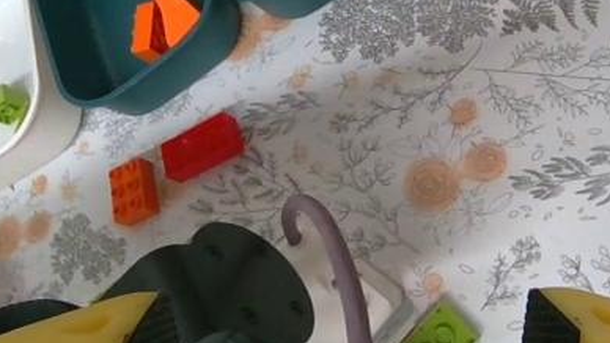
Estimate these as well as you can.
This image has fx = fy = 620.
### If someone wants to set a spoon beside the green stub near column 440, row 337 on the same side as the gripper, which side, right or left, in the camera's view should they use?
left

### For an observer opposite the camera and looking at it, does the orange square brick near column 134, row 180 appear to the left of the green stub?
no

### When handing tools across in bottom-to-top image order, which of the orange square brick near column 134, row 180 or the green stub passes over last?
the orange square brick

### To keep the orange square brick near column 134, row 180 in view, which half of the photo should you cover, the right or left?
right

